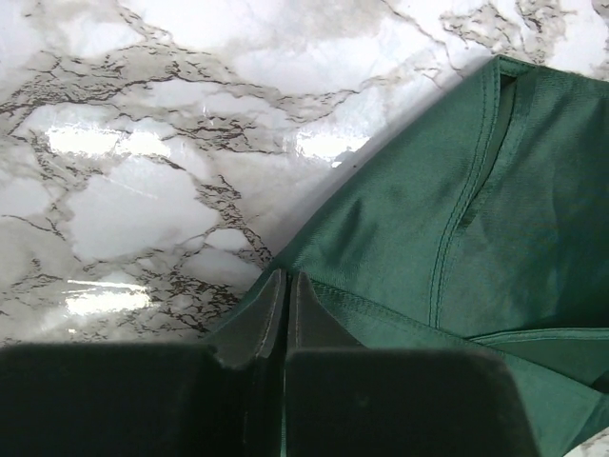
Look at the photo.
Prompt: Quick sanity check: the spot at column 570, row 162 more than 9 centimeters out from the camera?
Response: Yes.

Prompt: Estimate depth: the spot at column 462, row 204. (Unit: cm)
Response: 18.9 centimeters.

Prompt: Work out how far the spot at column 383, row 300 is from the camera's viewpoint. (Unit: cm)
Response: 19.1 centimeters.

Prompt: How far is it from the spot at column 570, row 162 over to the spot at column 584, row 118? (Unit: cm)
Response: 2.3 centimeters.

